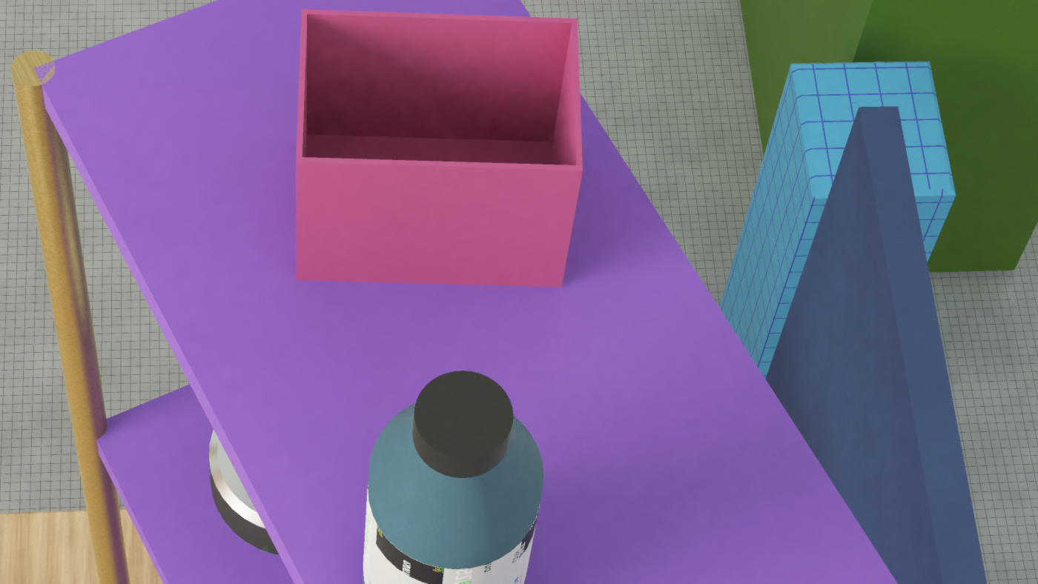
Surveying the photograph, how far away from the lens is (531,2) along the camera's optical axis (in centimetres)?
265.1

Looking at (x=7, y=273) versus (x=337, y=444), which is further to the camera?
(x=7, y=273)

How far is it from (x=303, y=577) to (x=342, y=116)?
0.601 ft

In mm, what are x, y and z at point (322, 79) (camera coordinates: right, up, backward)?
(-72, 78, -910)

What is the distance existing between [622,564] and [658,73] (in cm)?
178.7

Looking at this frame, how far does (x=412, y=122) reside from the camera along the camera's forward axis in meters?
0.935

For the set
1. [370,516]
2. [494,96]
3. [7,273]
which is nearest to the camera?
[370,516]

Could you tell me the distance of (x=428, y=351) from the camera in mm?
900

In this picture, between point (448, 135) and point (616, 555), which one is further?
point (448, 135)

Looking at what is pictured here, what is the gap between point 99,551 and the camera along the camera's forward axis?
1.317 meters

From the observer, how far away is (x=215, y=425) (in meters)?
0.889

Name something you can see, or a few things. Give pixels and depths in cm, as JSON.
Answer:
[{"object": "bin", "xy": [437, 116], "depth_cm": 93.2}]

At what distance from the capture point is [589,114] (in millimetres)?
959

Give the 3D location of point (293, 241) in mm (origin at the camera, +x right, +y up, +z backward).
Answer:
(-84, 19, -919)

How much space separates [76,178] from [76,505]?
1.195 ft

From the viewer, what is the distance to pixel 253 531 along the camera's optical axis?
1163mm

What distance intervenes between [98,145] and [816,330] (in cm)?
51.7

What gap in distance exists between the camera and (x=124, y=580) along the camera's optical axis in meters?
1.358
